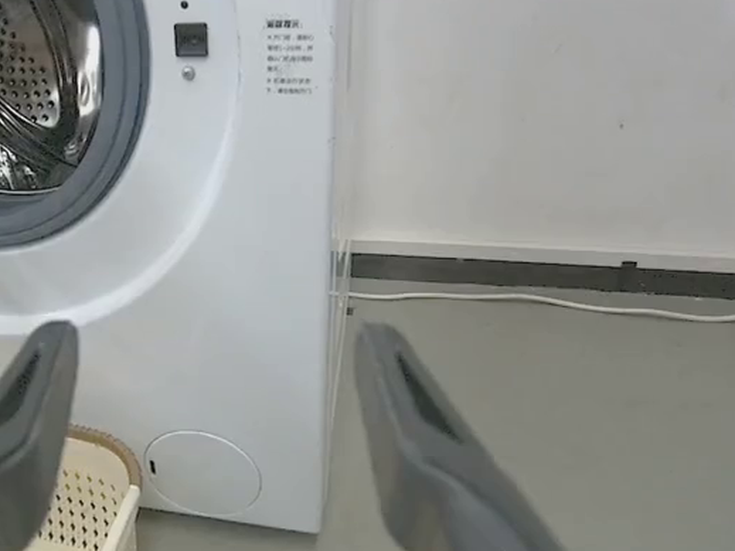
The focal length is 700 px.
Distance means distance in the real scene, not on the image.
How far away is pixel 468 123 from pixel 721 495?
1.742 ft

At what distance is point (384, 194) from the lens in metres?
1.06

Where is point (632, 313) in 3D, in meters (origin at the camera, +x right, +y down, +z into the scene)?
(0.363, 0.055, 1.094)

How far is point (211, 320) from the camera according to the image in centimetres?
53.8

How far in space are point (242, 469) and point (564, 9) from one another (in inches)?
27.06

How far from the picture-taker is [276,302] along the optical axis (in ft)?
1.73

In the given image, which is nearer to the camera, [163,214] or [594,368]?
[163,214]

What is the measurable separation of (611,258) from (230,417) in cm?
69.4

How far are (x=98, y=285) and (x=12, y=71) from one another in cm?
37.9

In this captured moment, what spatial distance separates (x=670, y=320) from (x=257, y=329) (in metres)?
0.74

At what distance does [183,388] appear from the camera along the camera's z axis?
576 mm

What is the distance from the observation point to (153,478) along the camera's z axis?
63.3cm

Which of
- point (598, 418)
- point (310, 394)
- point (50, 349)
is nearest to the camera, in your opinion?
point (50, 349)

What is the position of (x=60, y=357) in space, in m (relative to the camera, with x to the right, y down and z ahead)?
(-0.043, 0.012, 0.091)

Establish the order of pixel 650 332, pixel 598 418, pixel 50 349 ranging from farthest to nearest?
pixel 650 332 > pixel 598 418 > pixel 50 349

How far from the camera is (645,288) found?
1.12m

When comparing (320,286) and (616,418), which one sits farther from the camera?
(616,418)

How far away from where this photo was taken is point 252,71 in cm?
44.1

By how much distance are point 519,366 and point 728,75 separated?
43.9 cm

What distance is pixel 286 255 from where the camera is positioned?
507 mm

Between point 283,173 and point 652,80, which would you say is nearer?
point 283,173

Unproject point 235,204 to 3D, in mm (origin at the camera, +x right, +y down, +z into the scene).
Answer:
(-94, -51, 488)

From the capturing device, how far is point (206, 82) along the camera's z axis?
0.46m
